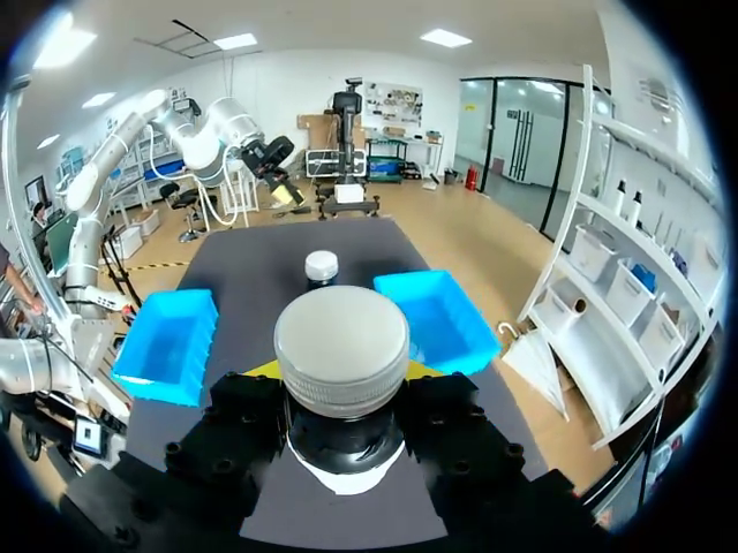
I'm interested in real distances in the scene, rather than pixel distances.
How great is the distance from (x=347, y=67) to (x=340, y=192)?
2.702 metres

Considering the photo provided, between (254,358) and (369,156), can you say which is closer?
(254,358)

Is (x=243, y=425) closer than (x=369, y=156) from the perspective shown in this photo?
Yes

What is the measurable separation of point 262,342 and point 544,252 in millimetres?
3151

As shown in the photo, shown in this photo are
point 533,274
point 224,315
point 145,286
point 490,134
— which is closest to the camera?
point 224,315

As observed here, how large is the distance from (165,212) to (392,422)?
414.1 cm

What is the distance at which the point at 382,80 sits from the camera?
3374 millimetres

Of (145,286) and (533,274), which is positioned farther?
(533,274)

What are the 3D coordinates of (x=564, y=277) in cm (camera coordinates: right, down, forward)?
(139.3, 5.0, 118.4)

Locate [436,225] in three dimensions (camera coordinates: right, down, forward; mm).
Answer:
(937, -516, 2693)

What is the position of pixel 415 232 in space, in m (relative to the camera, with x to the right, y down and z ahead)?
(0.639, -0.400, 2.525)

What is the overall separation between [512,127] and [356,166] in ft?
8.889

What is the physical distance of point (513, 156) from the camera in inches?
118.76

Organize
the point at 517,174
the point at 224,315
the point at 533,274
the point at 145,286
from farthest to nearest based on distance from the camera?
the point at 517,174
the point at 533,274
the point at 145,286
the point at 224,315

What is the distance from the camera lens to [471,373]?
36.8 cm

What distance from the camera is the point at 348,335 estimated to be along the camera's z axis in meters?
0.074

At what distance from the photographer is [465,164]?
4240 millimetres

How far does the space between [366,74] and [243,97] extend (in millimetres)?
2146

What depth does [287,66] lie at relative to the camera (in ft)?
9.515

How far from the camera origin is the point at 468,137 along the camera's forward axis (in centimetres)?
392.5

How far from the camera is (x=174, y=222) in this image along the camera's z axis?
254.1 centimetres

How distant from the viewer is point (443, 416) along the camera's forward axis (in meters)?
0.064

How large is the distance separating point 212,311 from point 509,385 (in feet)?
4.839
